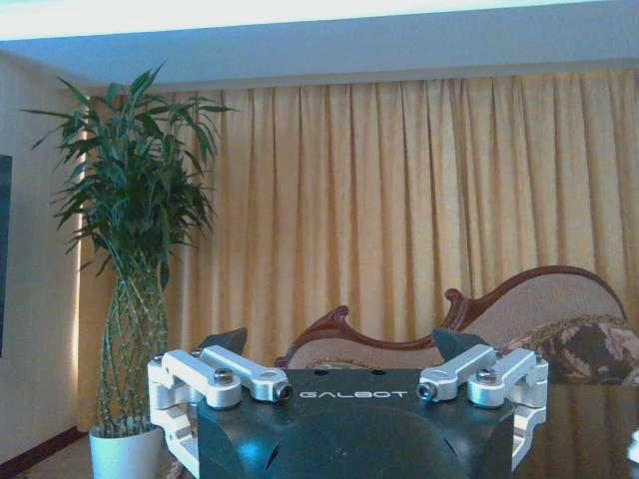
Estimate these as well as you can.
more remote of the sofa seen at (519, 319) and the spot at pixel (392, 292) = the spot at pixel (392, 292)
